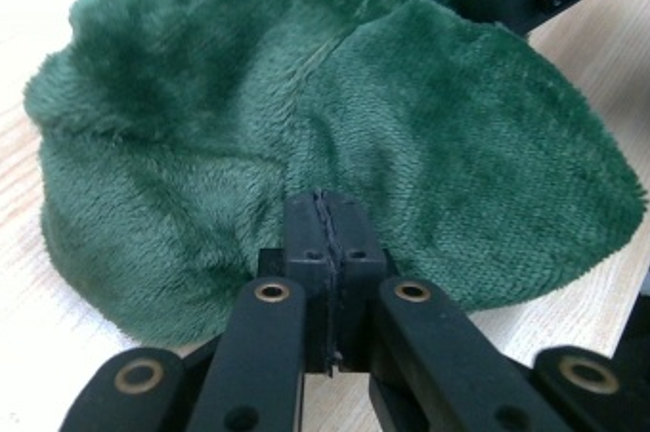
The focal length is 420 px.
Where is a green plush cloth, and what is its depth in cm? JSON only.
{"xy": [239, 90], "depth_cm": 12.2}
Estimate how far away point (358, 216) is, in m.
0.09
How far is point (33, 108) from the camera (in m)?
0.11
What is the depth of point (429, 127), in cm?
11.4
